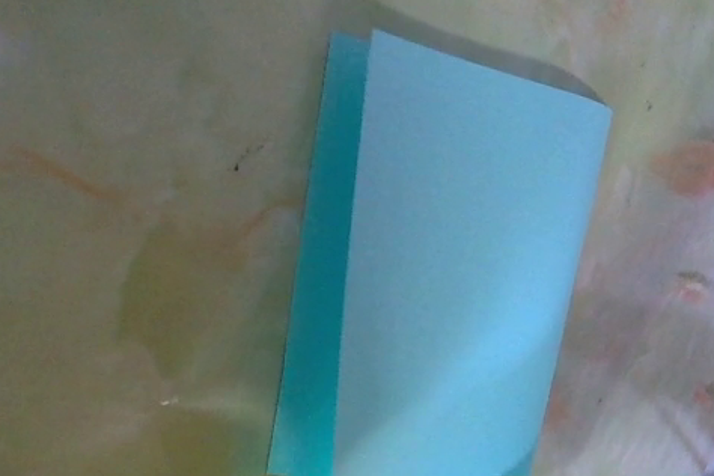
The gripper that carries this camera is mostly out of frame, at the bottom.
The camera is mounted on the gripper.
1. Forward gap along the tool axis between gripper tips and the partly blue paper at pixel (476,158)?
3.8 cm
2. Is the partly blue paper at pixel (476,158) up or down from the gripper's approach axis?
up
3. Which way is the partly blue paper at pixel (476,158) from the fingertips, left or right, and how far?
right 1.6 cm
